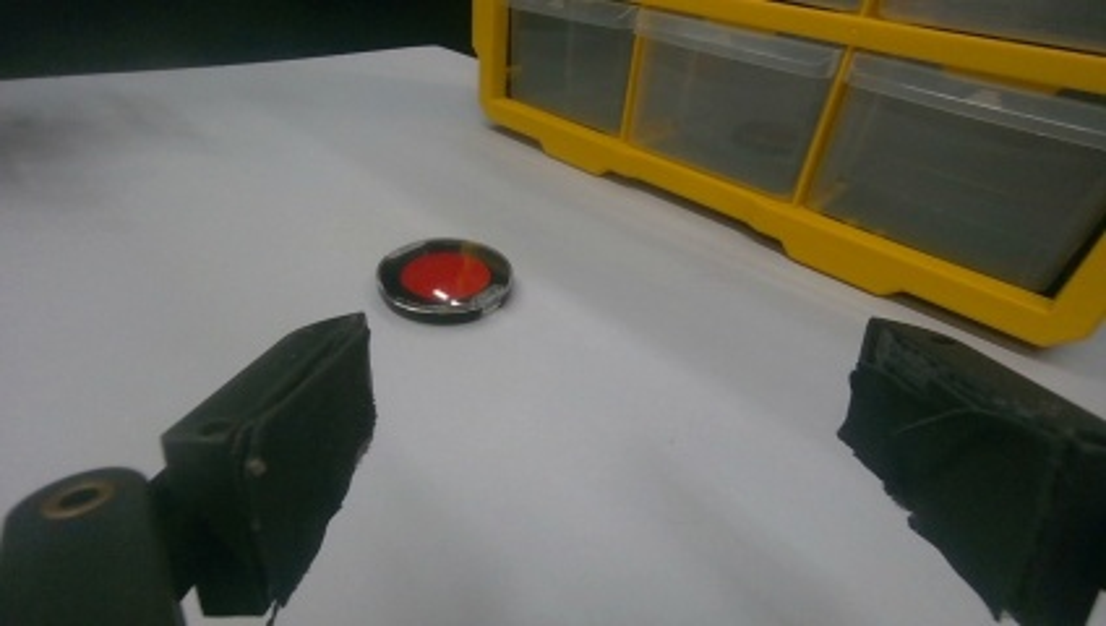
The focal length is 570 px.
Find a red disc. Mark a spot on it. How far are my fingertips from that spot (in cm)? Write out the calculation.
Where the fingertips would meet: at (596, 345), depth ≈ 11.2 cm
Red disc: at (444, 277), depth ≈ 25.8 cm
Ahead = object depth - fingertip depth = 25.8 - 11.2 = 14.6 cm
Right of the fingertips ≈ -5.7 cm
Down from the fingertips ≈ -2.2 cm
Distance = √(ahead² + right² + down²) = √(14.6² + (-5.7)² + (-2.2)²) = 15.8 cm
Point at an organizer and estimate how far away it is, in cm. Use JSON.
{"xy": [888, 136], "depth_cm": 27.0}
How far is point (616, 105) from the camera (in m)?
0.372
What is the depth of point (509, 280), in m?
0.256
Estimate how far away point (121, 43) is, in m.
0.490
